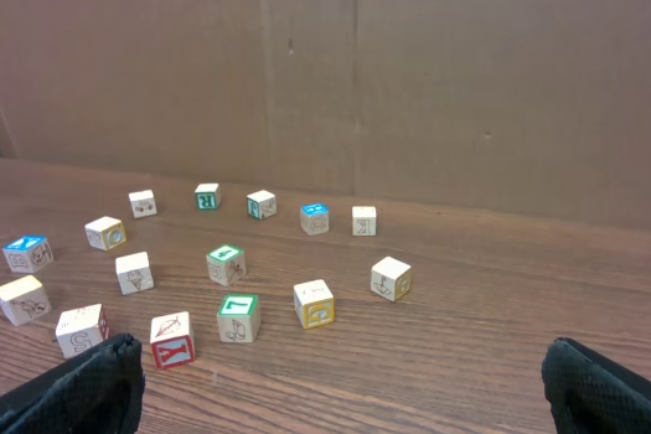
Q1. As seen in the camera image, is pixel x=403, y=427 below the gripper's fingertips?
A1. Yes

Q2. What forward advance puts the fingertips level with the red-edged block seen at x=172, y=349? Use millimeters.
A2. 172 mm

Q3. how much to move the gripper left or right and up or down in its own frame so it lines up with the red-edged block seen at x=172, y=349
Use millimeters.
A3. Left: 145 mm and down: 164 mm

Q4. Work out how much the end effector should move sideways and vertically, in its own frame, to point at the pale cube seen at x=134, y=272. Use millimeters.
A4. Left: 224 mm and down: 157 mm

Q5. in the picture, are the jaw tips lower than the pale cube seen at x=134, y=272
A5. Yes

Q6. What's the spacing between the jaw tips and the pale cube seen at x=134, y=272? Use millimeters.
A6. 386 mm

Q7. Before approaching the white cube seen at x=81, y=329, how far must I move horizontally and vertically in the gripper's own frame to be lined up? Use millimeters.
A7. Left: 224 mm and down: 155 mm

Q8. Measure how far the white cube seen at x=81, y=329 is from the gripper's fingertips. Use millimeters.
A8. 328 mm

